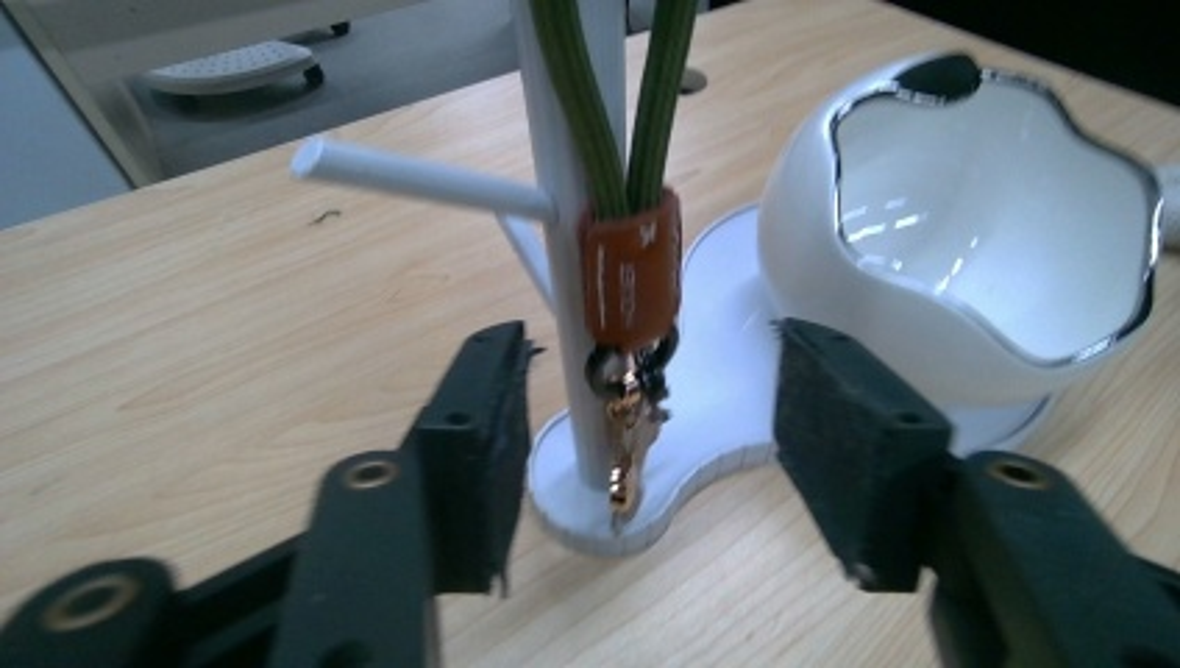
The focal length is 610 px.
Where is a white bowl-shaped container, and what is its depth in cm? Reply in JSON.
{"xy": [961, 226], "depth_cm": 26.9}
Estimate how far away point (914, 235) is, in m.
0.271
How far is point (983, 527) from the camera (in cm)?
6.1
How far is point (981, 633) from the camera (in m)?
0.063
